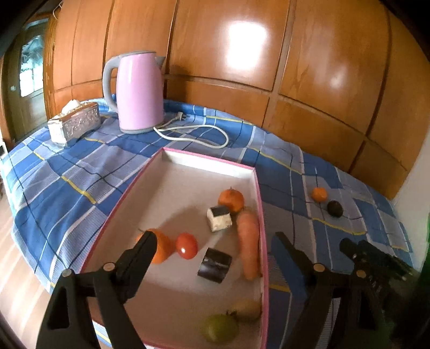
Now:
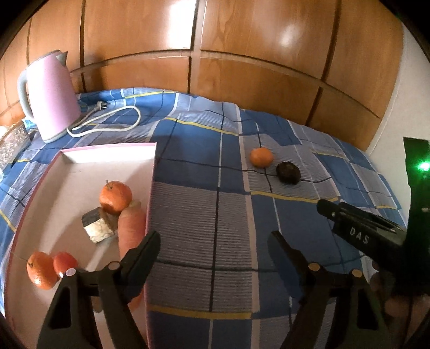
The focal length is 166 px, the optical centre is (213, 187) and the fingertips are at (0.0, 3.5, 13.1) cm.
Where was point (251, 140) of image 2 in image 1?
[311, 180]
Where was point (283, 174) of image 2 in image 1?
[332, 210]
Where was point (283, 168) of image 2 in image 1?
[332, 205]
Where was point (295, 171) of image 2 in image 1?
[340, 209]
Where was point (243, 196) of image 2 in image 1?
[307, 220]
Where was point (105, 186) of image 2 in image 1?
[228, 190]
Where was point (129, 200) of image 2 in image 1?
[243, 205]
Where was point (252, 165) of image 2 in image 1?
[312, 199]
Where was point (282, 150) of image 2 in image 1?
[331, 191]
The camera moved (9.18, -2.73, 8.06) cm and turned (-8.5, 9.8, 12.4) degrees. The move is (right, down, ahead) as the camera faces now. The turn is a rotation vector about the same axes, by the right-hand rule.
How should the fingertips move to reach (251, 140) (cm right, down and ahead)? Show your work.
Match in image 1: (311, 180)
Lens distortion: too large to triangulate
Depth ≈ 31.0 cm
Right of the camera ≈ 7.5 cm
Down from the camera ≈ -9.1 cm
From the fingertips = (right, down, depth) − fingertips = (7.5, -9.1, 31.0) − (0.0, 3.5, 13.1) = (7.5, -12.6, 17.9) cm
Is that point where the fingertips would close? no
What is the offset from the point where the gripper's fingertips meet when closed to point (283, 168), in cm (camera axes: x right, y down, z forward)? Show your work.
Match in image 1: (332, 205)
Lens distortion: too large to triangulate
Depth ≈ 24.3 cm
Right of the camera ≈ 11.0 cm
Down from the camera ≈ -2.9 cm
From the fingertips = (right, down, depth) − fingertips = (11.0, -2.9, 24.3) − (0.0, 3.5, 13.1) = (11.0, -6.4, 11.2) cm
Is that point where the fingertips would close? no
